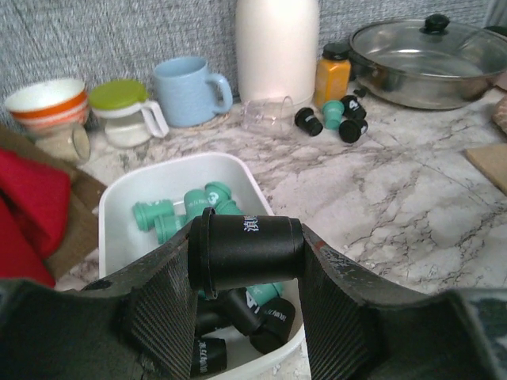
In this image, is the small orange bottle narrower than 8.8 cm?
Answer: yes
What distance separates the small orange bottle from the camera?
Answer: 48.8 cm
